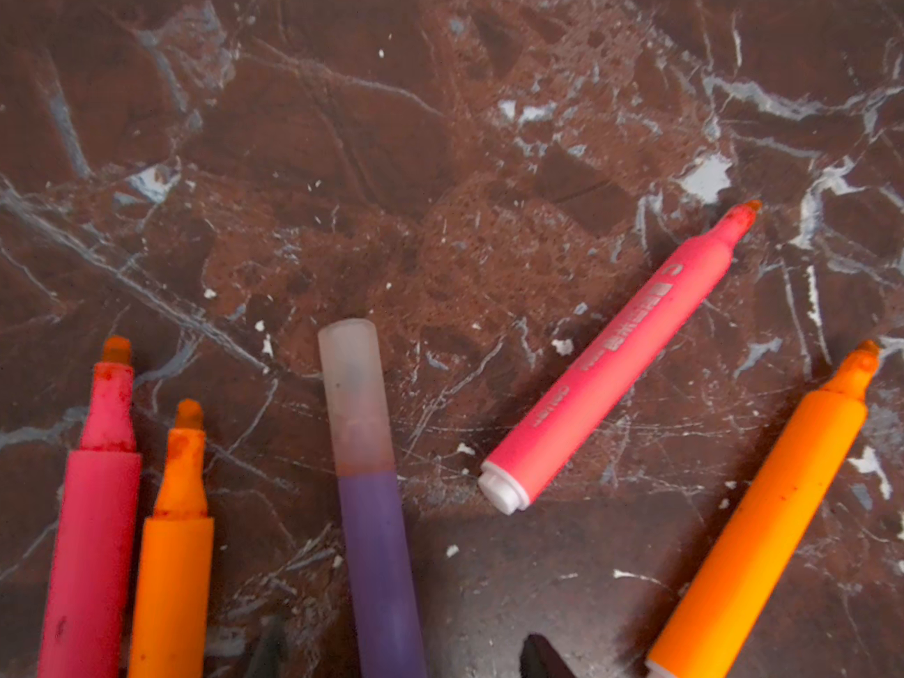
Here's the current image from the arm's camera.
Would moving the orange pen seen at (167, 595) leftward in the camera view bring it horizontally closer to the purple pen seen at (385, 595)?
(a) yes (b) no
b
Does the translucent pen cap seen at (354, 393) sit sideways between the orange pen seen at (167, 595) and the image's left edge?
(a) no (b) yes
a
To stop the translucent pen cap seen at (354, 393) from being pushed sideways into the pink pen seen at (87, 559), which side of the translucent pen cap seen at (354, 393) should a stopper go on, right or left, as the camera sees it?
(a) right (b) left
b
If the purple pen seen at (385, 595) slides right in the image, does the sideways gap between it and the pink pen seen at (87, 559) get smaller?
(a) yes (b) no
b
